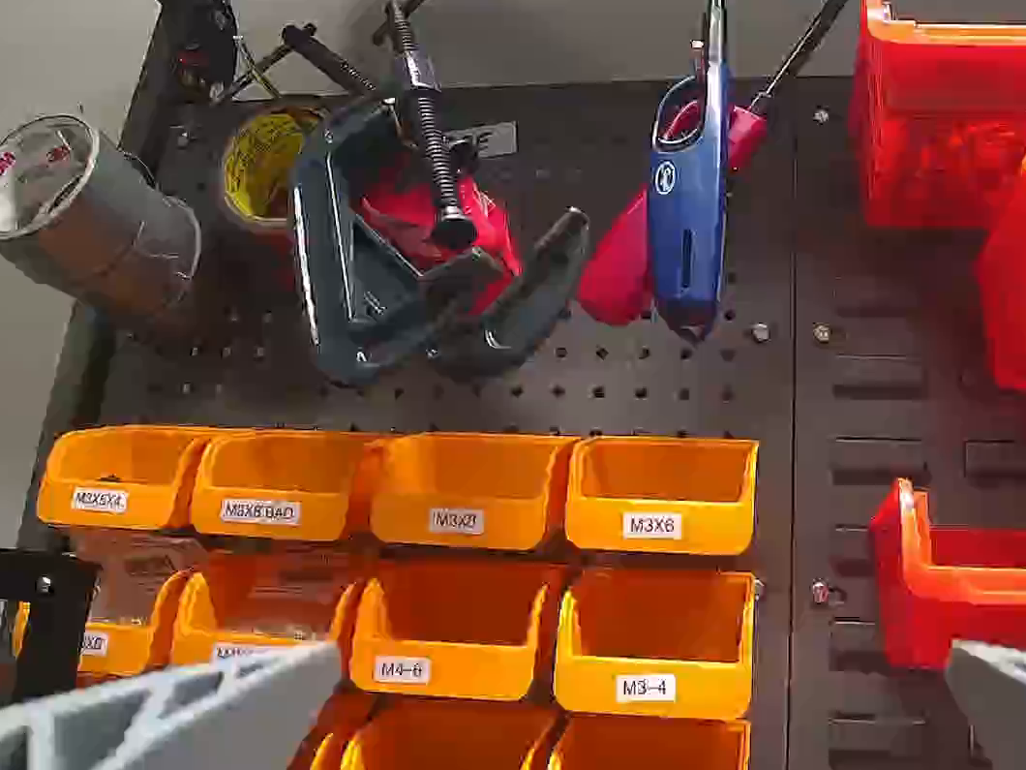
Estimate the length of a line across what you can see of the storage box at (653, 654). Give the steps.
True size ≈ 7.0 cm
Edge pixels: (650, 713), (659, 570)
Size in pixels = √((659 - 650)² + (713 - 570)²) = 143 px
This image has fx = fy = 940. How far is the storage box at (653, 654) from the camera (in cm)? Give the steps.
Distance from the camera = focal length × true size / size in pixels = 940 × 7.0 / 143 = 46.0 cm
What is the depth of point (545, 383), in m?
0.57
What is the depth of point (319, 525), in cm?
47.4
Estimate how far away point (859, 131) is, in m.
0.55
